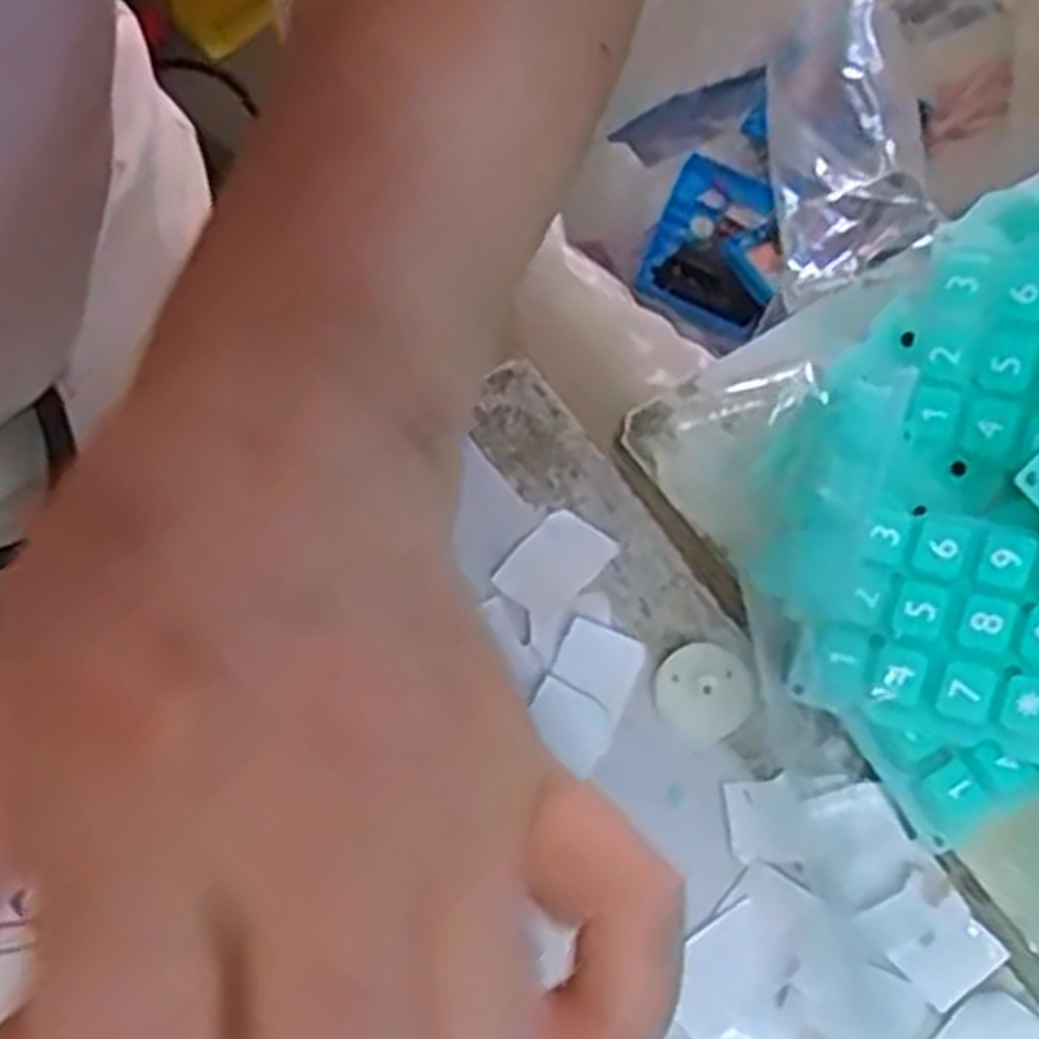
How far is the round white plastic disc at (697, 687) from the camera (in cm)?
29.0
